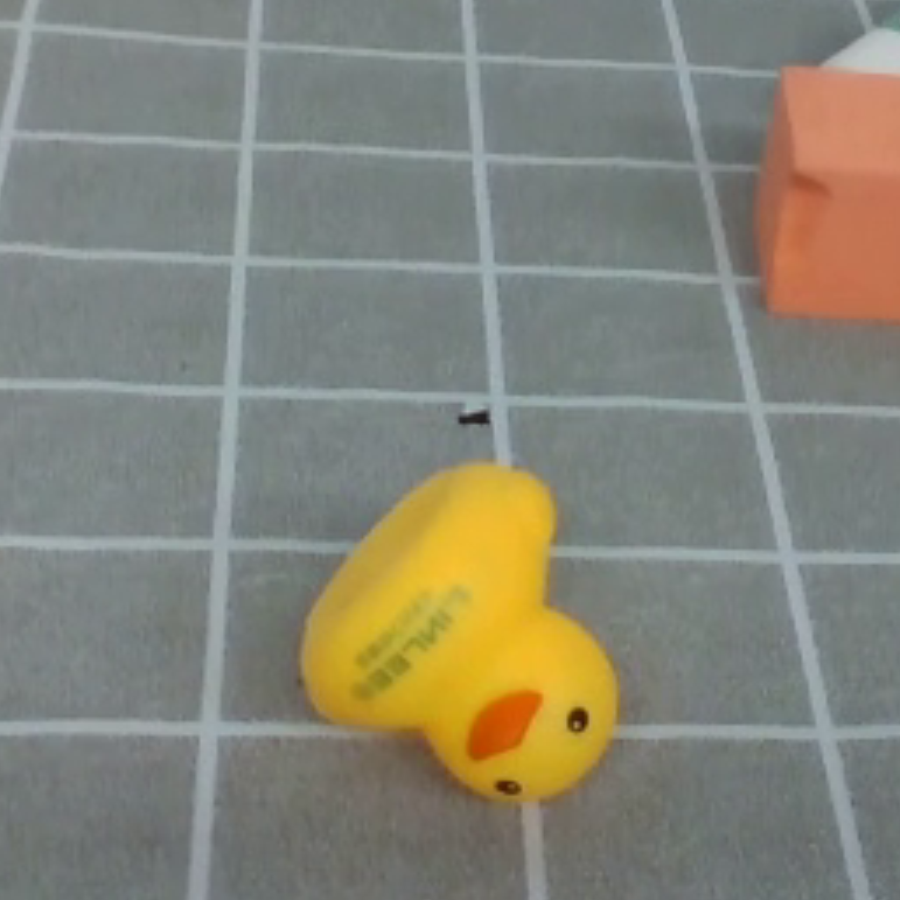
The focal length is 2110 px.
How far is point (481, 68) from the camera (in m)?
0.490
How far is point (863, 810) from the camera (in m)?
0.338
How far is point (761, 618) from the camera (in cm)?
36.7
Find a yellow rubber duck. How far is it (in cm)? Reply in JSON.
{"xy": [457, 632], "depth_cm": 31.7}
